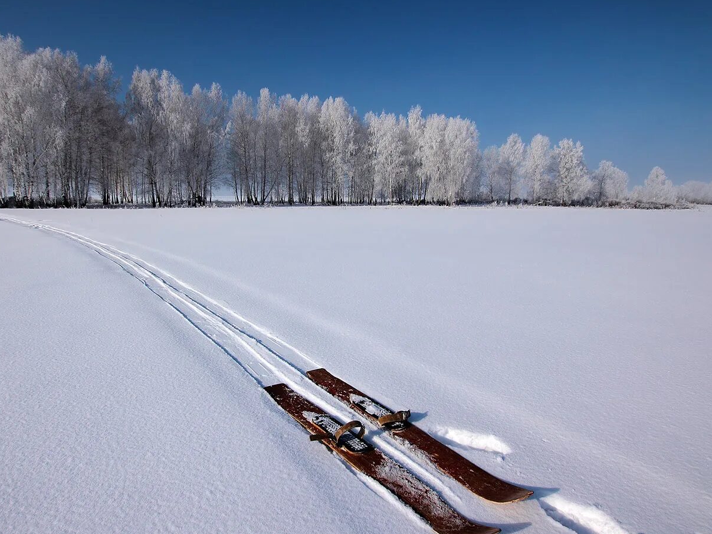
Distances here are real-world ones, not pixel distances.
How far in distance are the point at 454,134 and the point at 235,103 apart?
22.0 meters

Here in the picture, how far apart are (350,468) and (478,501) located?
55cm

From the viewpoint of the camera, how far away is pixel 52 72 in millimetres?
23528

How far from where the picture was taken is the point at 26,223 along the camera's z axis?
39.9 feet

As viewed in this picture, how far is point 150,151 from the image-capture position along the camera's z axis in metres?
27.3

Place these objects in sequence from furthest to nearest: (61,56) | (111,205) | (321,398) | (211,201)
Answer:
(211,201)
(111,205)
(61,56)
(321,398)

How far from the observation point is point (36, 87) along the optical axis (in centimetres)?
2236

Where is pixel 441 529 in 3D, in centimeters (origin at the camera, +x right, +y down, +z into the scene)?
(31, 96, 139)

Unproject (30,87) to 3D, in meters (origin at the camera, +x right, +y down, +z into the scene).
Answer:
(-21.44, -11.86, 22.26)

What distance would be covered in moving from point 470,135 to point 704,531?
42372 mm

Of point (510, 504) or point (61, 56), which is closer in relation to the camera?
point (510, 504)

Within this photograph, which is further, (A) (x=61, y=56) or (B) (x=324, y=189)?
(B) (x=324, y=189)

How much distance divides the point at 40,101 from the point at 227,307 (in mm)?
29332

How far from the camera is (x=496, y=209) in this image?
92.0 feet

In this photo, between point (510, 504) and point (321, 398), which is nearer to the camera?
point (510, 504)

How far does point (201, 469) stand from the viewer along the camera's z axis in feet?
5.28

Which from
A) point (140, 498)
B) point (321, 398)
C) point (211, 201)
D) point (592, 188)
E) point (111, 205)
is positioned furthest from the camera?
point (592, 188)

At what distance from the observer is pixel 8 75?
22.0 meters

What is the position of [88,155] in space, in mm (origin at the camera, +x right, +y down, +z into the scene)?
(-20521, -8529, 26259)

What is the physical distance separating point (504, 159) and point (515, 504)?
48.2m

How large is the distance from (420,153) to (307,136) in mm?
12198

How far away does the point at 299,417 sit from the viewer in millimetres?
2016

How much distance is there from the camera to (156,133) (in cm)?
2721
